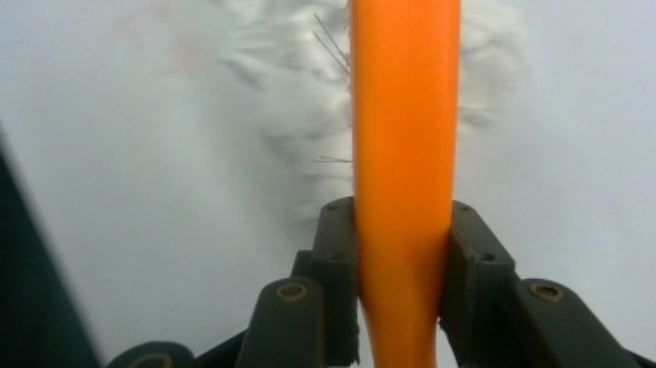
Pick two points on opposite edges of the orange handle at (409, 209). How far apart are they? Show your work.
Real size: about 2.1 cm
Opposite edges: (356, 209), (449, 209)
Size in pixels = 449 - 356 = 93 px
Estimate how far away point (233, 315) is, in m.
0.200
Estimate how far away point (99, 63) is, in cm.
22.1
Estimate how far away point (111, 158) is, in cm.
21.1
